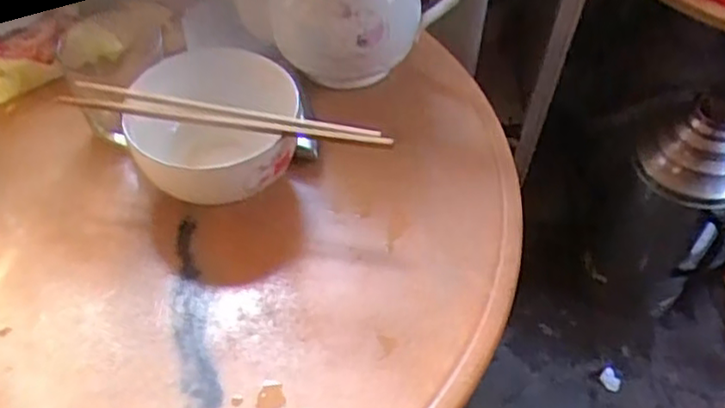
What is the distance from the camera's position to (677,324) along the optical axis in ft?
3.54

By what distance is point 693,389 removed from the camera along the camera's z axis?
1.00 metres

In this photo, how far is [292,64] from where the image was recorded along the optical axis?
1.911ft

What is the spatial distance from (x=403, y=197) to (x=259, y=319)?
0.451 ft

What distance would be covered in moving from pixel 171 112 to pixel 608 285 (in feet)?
2.55

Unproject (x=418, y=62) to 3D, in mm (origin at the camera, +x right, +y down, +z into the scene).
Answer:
(49, -123, 598)

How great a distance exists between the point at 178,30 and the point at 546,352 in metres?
0.70

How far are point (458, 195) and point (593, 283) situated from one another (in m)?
0.61

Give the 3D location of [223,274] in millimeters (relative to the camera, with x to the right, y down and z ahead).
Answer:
(-99, 50, 490)

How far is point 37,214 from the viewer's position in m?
0.50

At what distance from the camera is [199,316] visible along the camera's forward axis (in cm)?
45.4

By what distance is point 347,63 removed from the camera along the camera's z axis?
0.55m

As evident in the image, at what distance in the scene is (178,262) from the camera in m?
0.48

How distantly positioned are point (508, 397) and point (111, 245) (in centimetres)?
65.3

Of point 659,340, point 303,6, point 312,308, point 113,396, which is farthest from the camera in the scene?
point 659,340

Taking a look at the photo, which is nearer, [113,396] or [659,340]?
[113,396]

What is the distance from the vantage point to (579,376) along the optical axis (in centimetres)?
99.8

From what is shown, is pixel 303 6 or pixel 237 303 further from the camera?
pixel 303 6

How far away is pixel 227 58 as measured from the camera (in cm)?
51.0

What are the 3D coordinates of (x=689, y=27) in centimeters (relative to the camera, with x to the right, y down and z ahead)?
(42.9, -23.1, 90.4)

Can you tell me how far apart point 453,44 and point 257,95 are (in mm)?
597

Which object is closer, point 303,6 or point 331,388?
point 331,388

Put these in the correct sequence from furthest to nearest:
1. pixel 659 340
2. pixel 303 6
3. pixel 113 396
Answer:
pixel 659 340 → pixel 303 6 → pixel 113 396
